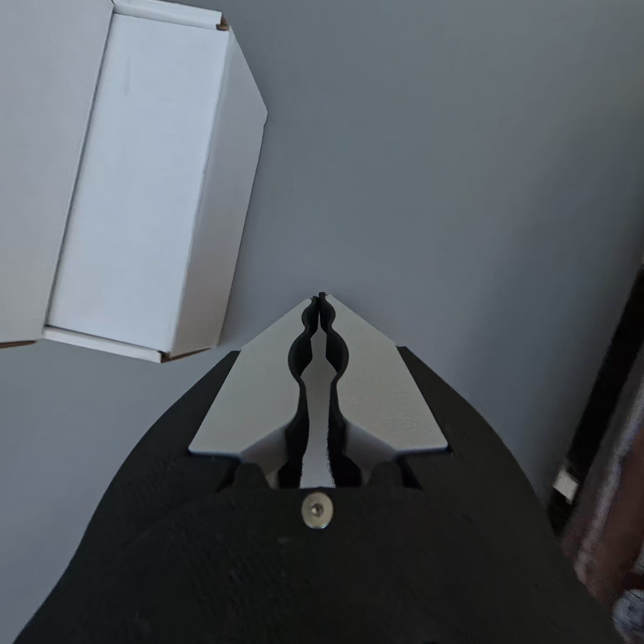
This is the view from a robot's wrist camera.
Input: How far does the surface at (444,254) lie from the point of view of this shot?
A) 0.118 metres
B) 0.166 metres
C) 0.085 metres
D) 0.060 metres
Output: B) 0.166 metres
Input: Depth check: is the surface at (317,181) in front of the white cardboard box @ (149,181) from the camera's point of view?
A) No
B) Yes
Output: A) No
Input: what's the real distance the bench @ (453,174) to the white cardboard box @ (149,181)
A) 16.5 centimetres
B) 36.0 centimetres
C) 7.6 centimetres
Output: A) 16.5 centimetres
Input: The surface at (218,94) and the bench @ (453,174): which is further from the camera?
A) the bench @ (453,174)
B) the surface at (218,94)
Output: A) the bench @ (453,174)
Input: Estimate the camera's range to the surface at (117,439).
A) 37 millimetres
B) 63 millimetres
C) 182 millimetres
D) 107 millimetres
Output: C) 182 millimetres
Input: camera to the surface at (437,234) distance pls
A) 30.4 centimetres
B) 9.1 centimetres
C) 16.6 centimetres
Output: C) 16.6 centimetres
